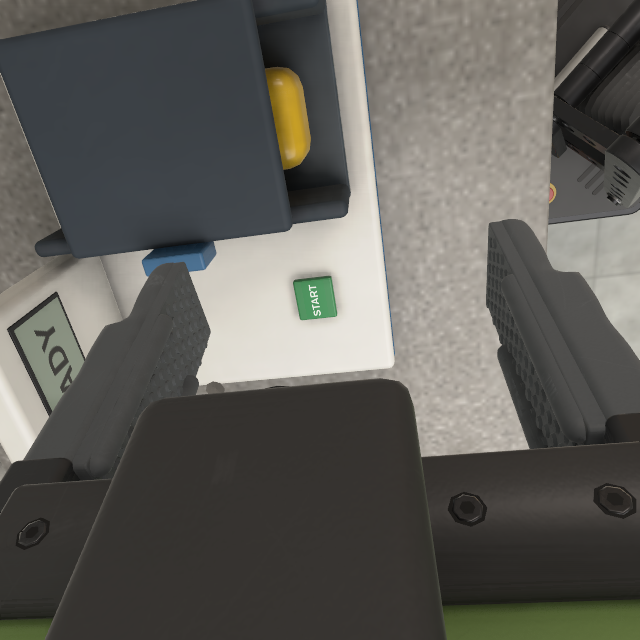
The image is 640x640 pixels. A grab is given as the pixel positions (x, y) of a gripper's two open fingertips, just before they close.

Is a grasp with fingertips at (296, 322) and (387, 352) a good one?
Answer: No

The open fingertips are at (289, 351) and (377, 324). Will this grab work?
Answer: No

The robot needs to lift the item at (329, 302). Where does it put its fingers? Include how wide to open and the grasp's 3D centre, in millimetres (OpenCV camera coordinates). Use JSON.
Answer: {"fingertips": [[301, 254], [330, 336]], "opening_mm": 78, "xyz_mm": [-3, -19, 423]}

